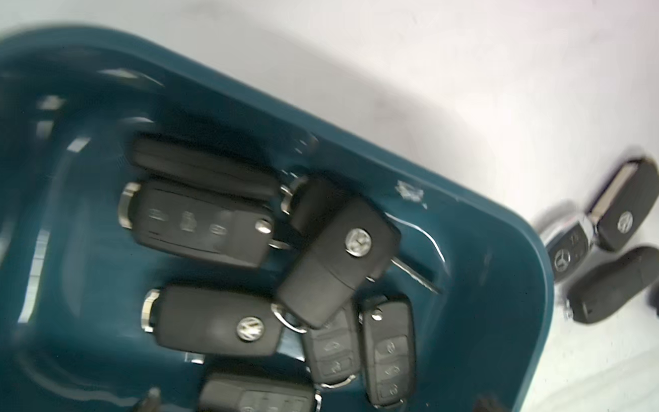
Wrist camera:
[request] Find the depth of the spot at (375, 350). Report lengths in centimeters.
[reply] Its depth is about 18.9 centimeters.
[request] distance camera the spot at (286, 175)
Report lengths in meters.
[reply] Around 0.168 meters.
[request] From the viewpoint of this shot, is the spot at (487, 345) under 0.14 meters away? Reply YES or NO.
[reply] NO
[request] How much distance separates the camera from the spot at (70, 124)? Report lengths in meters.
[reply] It's 0.138 meters away.
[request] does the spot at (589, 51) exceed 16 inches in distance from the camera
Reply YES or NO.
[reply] NO
